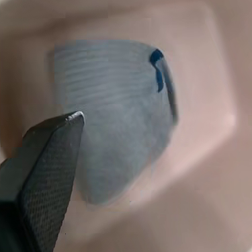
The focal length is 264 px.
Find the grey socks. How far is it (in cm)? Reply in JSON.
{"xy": [115, 113], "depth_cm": 17.9}
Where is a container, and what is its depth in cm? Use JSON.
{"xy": [226, 59], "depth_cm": 26.9}
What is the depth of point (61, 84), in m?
0.158
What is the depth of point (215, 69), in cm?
26.2
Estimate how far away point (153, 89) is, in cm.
20.5
